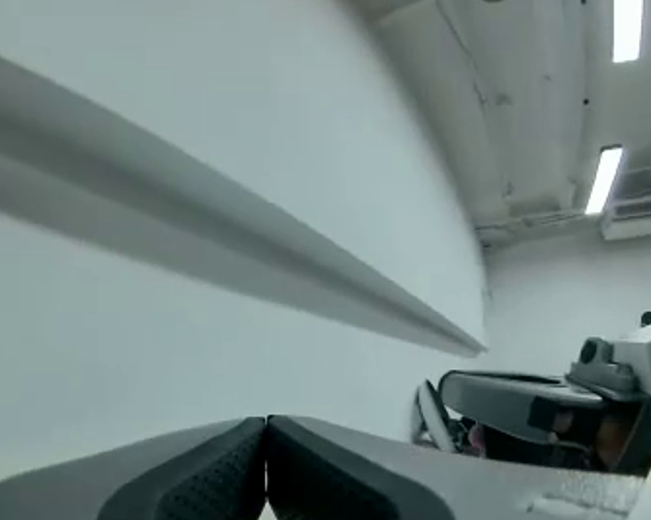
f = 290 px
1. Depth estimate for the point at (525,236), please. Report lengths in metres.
3.990 metres, roughly.
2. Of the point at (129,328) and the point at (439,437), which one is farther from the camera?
The more distant is the point at (439,437).
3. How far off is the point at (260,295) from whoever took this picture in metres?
Around 0.740 metres.
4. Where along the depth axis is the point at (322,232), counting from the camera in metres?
Roughly 0.747 metres.
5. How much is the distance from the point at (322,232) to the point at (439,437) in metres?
The distance is about 1.345 metres.
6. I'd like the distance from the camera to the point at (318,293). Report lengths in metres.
Looks like 0.955 metres.
